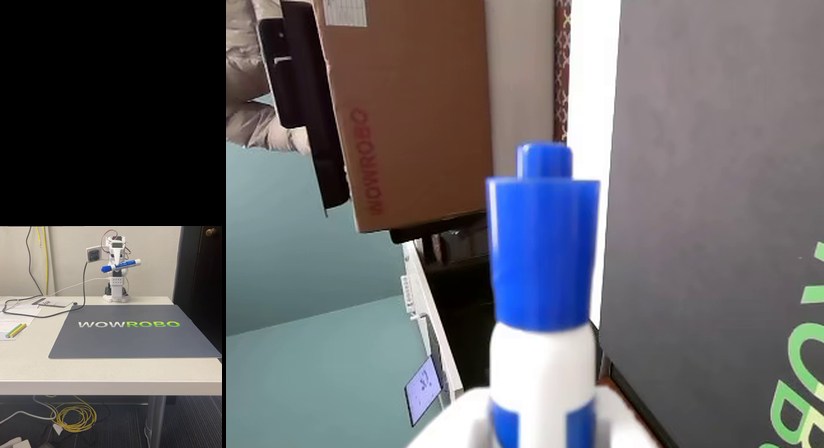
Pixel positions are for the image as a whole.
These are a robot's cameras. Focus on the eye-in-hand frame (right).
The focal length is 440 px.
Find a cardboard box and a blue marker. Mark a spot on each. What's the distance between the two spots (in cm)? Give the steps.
Cardboard box: pixel (402, 82), depth: about 58.2 cm
Blue marker: pixel (543, 312), depth: about 8.3 cm
Difference across the image: about 27.0 cm
Depth difference = 58.2 - 8.3 = 49.9 cm
Straight-line distance = sqrt(difference across the image^2 + depth difference^2) = sqrt(27.0^2 + 49.9^2) = 56.7 cm
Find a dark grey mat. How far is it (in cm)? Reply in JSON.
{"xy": [752, 145], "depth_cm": 22.1}
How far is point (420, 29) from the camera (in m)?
0.565
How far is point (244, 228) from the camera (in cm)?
220.8
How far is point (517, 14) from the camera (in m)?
0.611
